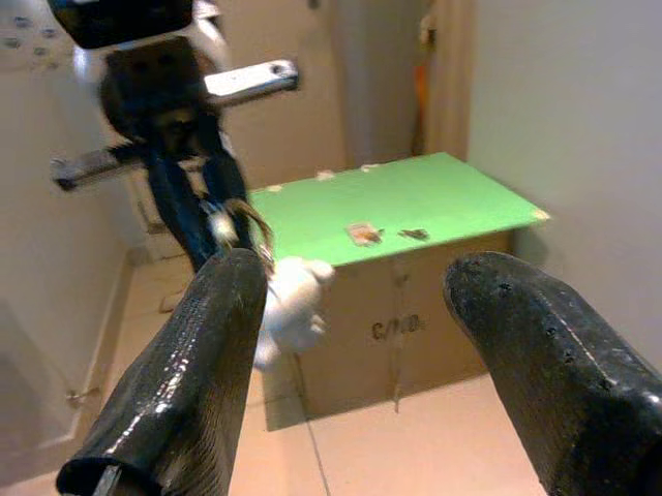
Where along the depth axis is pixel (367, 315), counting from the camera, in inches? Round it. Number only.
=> 35
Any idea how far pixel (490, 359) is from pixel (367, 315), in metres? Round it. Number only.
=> 0.81
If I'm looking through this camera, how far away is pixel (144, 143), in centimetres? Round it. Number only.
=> 18
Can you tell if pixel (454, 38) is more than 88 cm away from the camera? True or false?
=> true
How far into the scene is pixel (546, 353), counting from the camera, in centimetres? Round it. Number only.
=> 7
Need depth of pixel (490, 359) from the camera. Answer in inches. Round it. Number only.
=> 3
